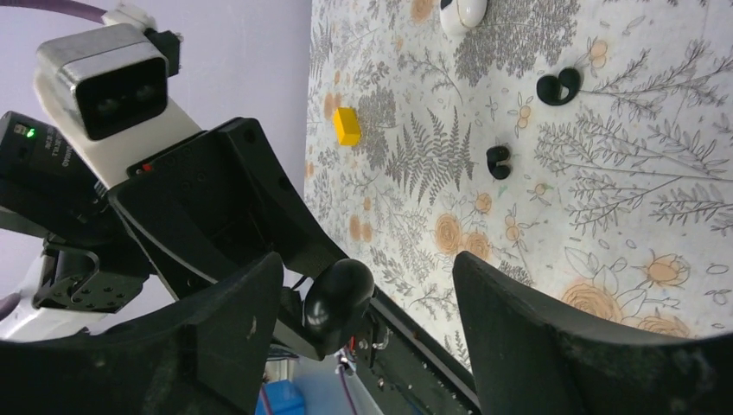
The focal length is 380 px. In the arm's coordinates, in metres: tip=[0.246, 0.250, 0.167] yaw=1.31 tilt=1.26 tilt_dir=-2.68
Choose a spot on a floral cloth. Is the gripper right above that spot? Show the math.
Floral cloth: pixel (602, 225)
Spot straight below the gripper: (617, 231)
Offset right in the image: about -0.009 m
Offset up in the image: about 0.003 m
Image right, in the arm's axes = (cos(yaw), sin(yaw)) = (cos(1.31), sin(1.31)) = (0.258, 0.966)
Image up, in the arm's axes = (-sin(yaw), cos(yaw)) = (-0.966, 0.258)
Move = offset right * image right + offset up * image up = -0.009 * (0.258, 0.966) + 0.003 * (-0.966, 0.258) = (-0.005, -0.008) m
Target = tip + move = (0.246, 0.250) + (-0.005, -0.008) = (0.241, 0.242) m
Distance to move = sqrt((-0.005)^2 + (-0.008)^2) = 0.009 m
Lined up (within 0.02 m)? 0.009 < 0.02, so yes
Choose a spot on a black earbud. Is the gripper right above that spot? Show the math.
Black earbud: pixel (551, 84)
Spot straight below the gripper: (617, 231)
Offset right in the image: about -0.039 m
Offset up in the image: about 0.093 m
Image right, in the arm's axes = (cos(yaw), sin(yaw)) = (cos(1.31), sin(1.31)) = (0.258, 0.966)
Image up, in the arm's axes = (-sin(yaw), cos(yaw)) = (-0.966, 0.258)
Move = offset right * image right + offset up * image up = -0.039 * (0.258, 0.966) + 0.093 * (-0.966, 0.258) = (-0.100, -0.014) m
Target = tip + move = (0.246, 0.250) + (-0.100, -0.014) = (0.146, 0.236) m
Distance to move = sqrt((-0.100)^2 + (-0.014)^2) = 0.101 m
Lined up (within 0.02 m)? 0.101 >= 0.02, so no
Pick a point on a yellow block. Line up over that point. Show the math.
Yellow block: pixel (344, 118)
Spot straight below the gripper: (617, 231)
Offset right in the image: about -0.363 m
Offset up in the image: about 0.118 m
Image right, in the arm's axes = (cos(yaw), sin(yaw)) = (cos(1.31), sin(1.31)) = (0.258, 0.966)
Image up, in the arm's axes = (-sin(yaw), cos(yaw)) = (-0.966, 0.258)
Move = offset right * image right + offset up * image up = -0.363 * (0.258, 0.966) + 0.118 * (-0.966, 0.258) = (-0.208, -0.320) m
Target = tip + move = (0.246, 0.250) + (-0.208, -0.320) = (0.038, -0.070) m
Distance to move = sqrt((-0.208)^2 + (-0.320)^2) = 0.382 m
Lined up already (within 0.02 m)? 0.382 >= 0.02, so no
